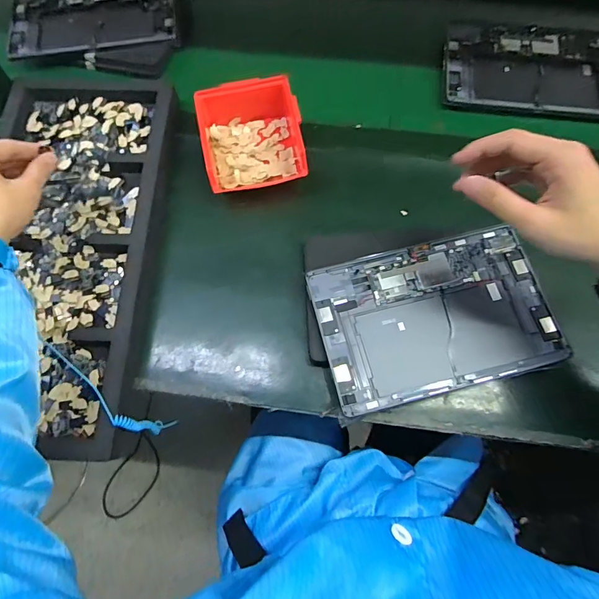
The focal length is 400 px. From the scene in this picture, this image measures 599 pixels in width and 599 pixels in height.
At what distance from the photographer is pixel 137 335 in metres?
0.46

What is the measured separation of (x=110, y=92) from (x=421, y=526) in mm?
659

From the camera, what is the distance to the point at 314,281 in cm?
46.1

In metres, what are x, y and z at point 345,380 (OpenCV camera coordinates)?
(0.048, 0.086, 0.424)

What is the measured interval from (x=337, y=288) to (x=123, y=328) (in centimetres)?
24.0

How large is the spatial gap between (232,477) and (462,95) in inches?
25.61

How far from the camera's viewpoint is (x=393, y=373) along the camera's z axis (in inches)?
16.92

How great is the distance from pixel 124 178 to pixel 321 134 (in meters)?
0.28

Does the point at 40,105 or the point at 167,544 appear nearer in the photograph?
the point at 40,105

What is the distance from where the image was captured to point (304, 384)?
0.45 m

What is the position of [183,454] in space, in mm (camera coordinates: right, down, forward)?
(-324, 435, 1123)

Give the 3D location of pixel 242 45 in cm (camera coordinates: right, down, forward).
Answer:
(-13.4, -59.5, 93.9)

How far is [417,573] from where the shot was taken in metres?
0.33

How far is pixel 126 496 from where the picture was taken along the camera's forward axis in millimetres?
1047

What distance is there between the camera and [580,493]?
2.361 feet

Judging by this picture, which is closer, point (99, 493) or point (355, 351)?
point (355, 351)

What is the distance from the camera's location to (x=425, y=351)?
1.438 ft

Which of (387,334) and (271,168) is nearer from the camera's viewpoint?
(387,334)

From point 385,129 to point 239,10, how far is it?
22.16 inches

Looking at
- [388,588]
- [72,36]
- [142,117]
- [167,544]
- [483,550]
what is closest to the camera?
[388,588]

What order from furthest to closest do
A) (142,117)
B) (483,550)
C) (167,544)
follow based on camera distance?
(167,544) → (142,117) → (483,550)

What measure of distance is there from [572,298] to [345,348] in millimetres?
251

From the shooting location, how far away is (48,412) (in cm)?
42.7
